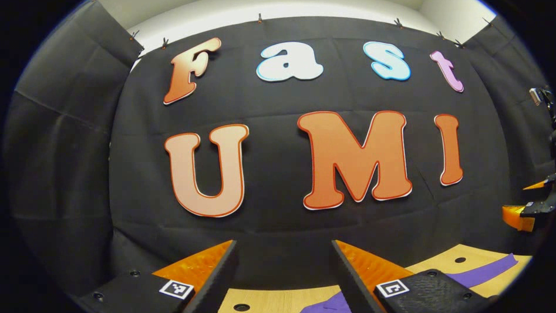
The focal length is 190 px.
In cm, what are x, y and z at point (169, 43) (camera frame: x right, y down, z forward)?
(-61.4, -73.3, 74.2)

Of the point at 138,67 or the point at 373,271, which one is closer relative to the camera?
the point at 373,271

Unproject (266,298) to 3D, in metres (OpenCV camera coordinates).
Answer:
(-0.046, 0.612, 0.519)

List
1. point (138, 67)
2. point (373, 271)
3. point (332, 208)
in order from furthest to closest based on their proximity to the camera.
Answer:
point (138, 67)
point (332, 208)
point (373, 271)

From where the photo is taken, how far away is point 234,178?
57.3 centimetres

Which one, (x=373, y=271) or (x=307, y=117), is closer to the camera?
(x=373, y=271)

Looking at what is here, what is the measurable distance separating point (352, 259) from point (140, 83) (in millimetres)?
1049

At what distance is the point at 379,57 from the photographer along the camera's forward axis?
0.593 meters

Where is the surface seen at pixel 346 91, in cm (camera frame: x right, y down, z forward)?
(23.3, -25.5, 58.4)

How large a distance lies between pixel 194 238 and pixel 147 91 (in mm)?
745

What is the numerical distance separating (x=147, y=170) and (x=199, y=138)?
264 millimetres

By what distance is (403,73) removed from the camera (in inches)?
22.32

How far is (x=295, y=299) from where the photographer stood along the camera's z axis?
50.0cm

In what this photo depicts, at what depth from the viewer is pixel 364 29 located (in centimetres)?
63.1

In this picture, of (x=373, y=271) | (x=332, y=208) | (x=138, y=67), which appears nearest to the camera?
(x=373, y=271)

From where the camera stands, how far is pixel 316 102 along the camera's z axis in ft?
1.937

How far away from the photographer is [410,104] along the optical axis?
54.6 centimetres

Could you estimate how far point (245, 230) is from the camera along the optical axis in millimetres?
561

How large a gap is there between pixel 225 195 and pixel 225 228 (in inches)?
5.13

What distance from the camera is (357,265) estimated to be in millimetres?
95

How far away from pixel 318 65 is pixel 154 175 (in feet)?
2.547

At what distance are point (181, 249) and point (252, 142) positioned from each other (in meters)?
0.528
